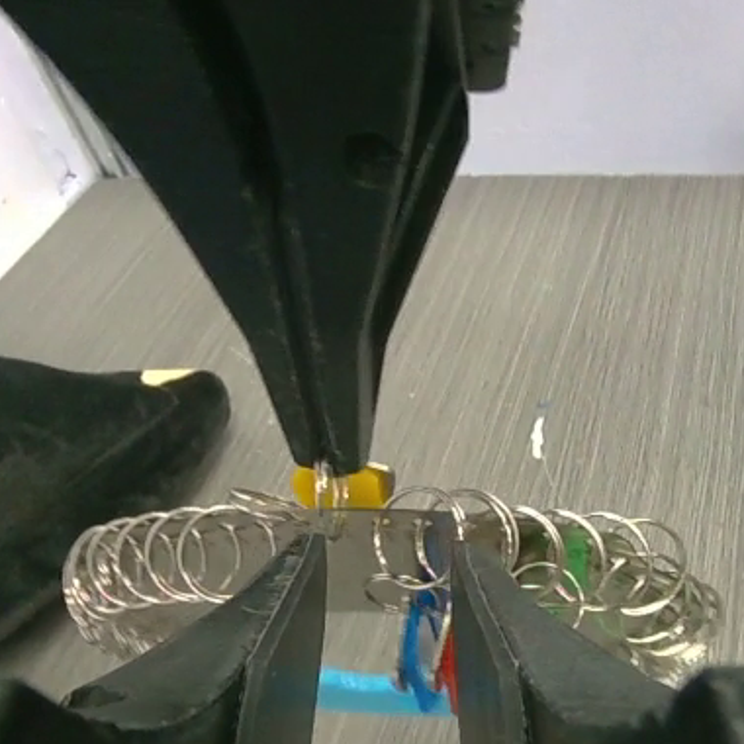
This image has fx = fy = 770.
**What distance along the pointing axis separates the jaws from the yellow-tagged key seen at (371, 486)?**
Around 2.2 cm to go.

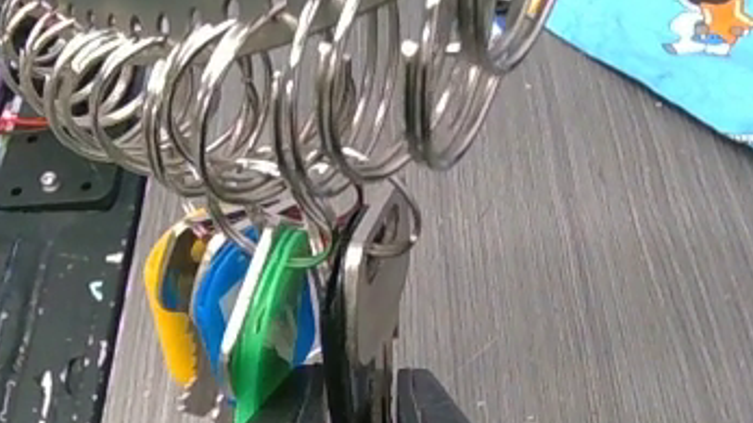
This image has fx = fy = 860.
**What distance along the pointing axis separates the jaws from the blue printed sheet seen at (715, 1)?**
Around 36.9 cm to go.

